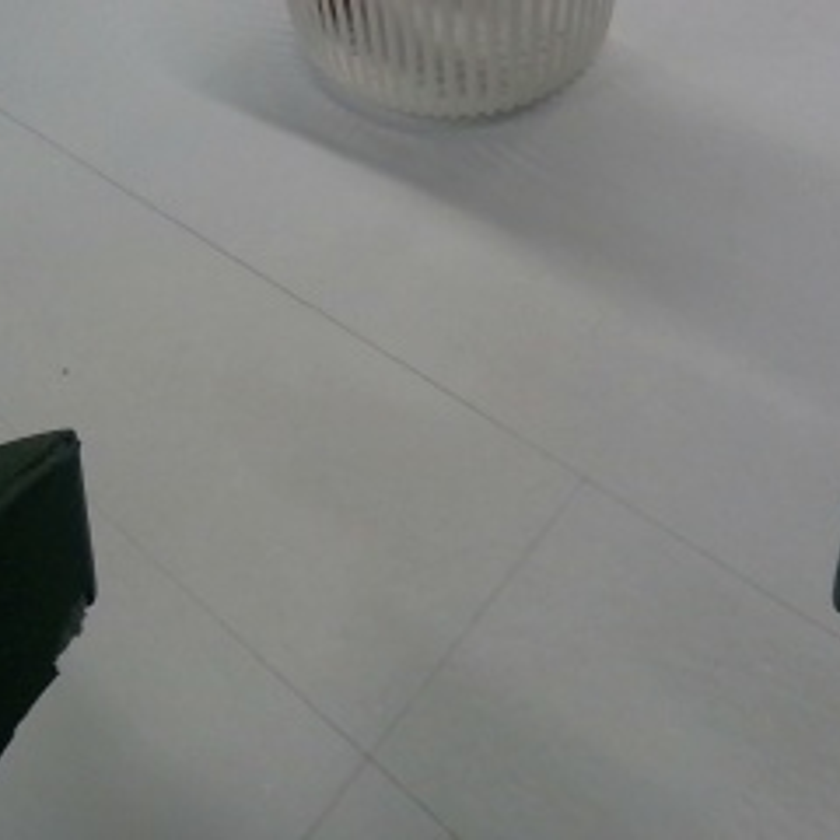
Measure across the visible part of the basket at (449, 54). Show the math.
True size: about 10.9 cm
Edge pixels: (306, 61), (593, 61)
Apparent size = 593 - 306 = 287 px
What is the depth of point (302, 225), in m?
0.268
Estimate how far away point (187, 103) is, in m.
0.310
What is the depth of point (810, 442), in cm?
20.5
